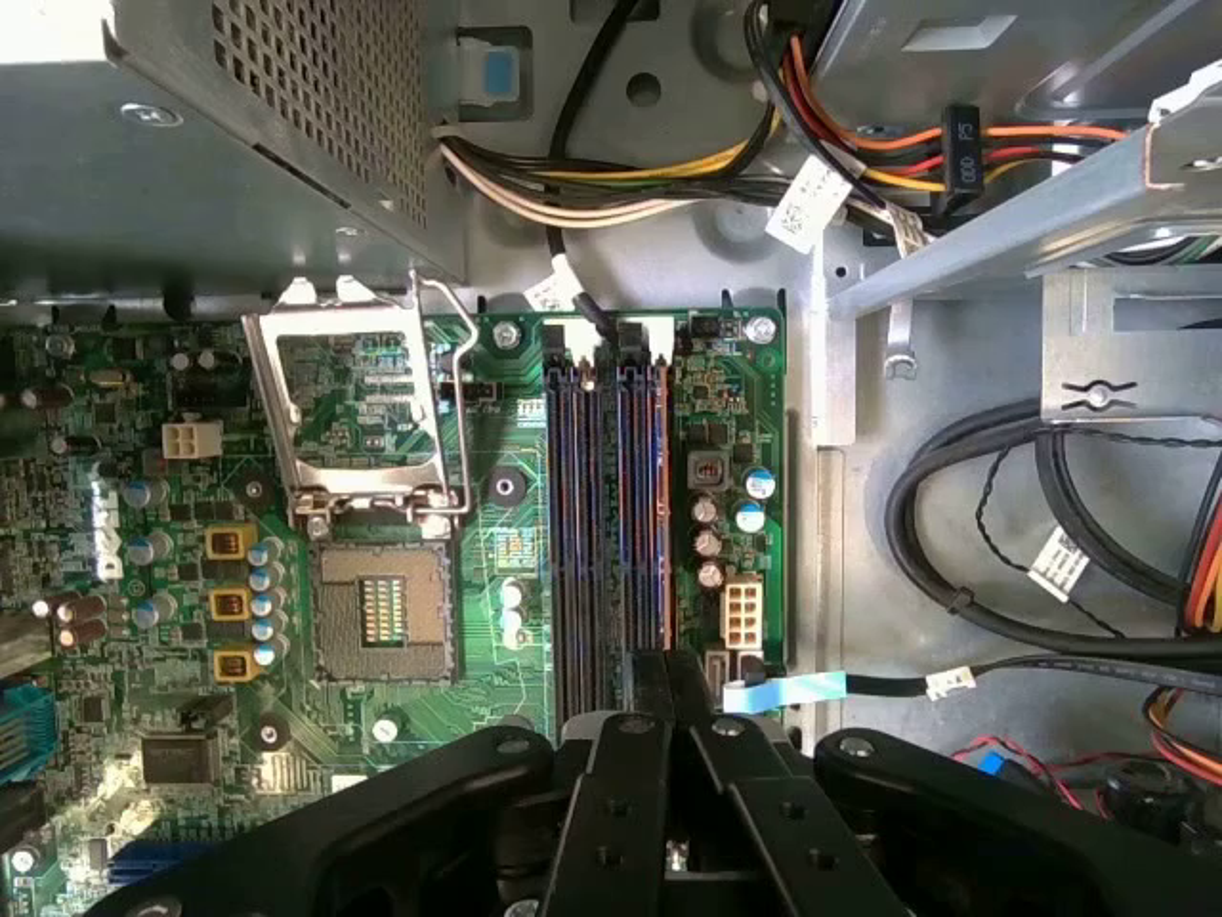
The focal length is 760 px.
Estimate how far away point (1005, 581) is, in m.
0.23
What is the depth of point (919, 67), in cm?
16.4
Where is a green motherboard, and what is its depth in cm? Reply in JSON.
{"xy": [239, 667], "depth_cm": 22.0}
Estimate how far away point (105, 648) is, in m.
0.23
